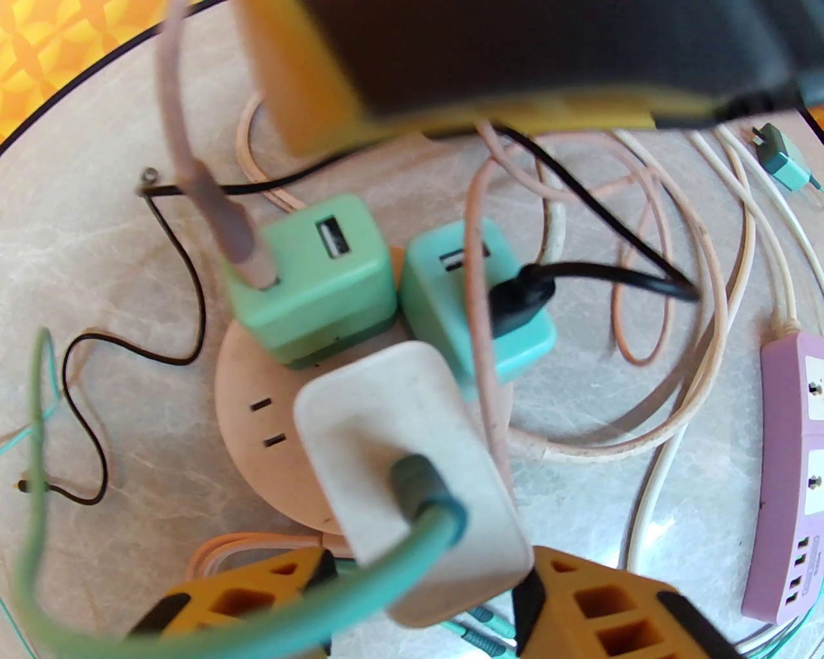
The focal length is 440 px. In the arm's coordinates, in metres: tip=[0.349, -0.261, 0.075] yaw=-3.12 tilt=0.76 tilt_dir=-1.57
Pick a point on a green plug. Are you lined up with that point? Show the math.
Green plug: pixel (309, 283)
Going straight down, the gripper lands at: (389, 543)
Offset right in the image ≈ -0.018 m
Offset up in the image ≈ 0.058 m
Image right, in the arm's axes = (cos(yaw), sin(yaw)) = (cos(-3.12), sin(-3.12)) = (-1.000, -0.022)
Image up, in the arm's axes = (-sin(yaw), cos(yaw)) = (0.022, -1.000)
Move = offset right × image right + offset up × image up = -0.018 × (-1.000, -0.022) + 0.058 × (0.022, -1.000) = (0.019, -0.058) m
Target = tip + move = (0.349, -0.261) + (0.019, -0.058) = (0.368, -0.319) m
Distance to move = √(0.019² + (-0.058)²) = 0.061 m
Lined up (within 0.02 m)? 0.061 ≥ 0.02, so no
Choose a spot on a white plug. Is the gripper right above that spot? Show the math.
White plug: pixel (399, 450)
Going straight down, the gripper lands at: (389, 543)
Offset right in the image ≈ 0.002 m
Offset up in the image ≈ 0.022 m
Image right, in the arm's axes = (cos(yaw), sin(yaw)) = (cos(-3.12), sin(-3.12)) = (-1.000, -0.022)
Image up, in the arm's axes = (-sin(yaw), cos(yaw)) = (0.022, -1.000)
Move = offset right × image right + offset up × image up = 0.002 × (-1.000, -0.022) + 0.022 × (0.022, -1.000) = (-0.002, -0.022) m
Target = tip + move = (0.349, -0.261) + (-0.002, -0.022) = (0.347, -0.283) m
Distance to move = √((-0.002)² + (-0.022)²) = 0.022 m
Lined up (within 0.02 m)? 0.022 ≥ 0.02, so no
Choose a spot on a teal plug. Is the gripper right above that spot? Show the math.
Teal plug: pixel (442, 298)
Going straight down, the gripper lands at: (389, 543)
Offset right in the image ≈ 0.013 m
Offset up in the image ≈ 0.057 m
Image right, in the arm's axes = (cos(yaw), sin(yaw)) = (cos(-3.12), sin(-3.12)) = (-1.000, -0.022)
Image up, in the arm's axes = (-sin(yaw), cos(yaw)) = (0.022, -1.000)
Move = offset right × image right + offset up × image up = 0.013 × (-1.000, -0.022) + 0.057 × (0.022, -1.000) = (-0.012, -0.057) m
Target = tip + move = (0.349, -0.261) + (-0.012, -0.057) = (0.337, -0.318) m
Distance to move = √((-0.012)² + (-0.057)²) = 0.058 m
Lined up (within 0.02 m)? 0.058 ≥ 0.02, so no
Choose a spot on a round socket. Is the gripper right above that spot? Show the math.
Round socket: pixel (257, 411)
Going straight down, the gripper lands at: (389, 543)
Offset right in the image ≈ -0.043 m
Offset up in the image ≈ 0.036 m
Image right, in the arm's axes = (cos(yaw), sin(yaw)) = (cos(-3.12), sin(-3.12)) = (-1.000, -0.022)
Image up, in the arm's axes = (-sin(yaw), cos(yaw)) = (0.022, -1.000)
Move = offset right × image right + offset up × image up = -0.043 × (-1.000, -0.022) + 0.036 × (0.022, -1.000) = (0.044, -0.035) m
Target = tip + move = (0.349, -0.261) + (0.044, -0.035) = (0.393, -0.296) m
Distance to move = √(0.044² + (-0.035)²) = 0.056 m
Lined up (within 0.02 m)? 0.056 ≥ 0.02, so no
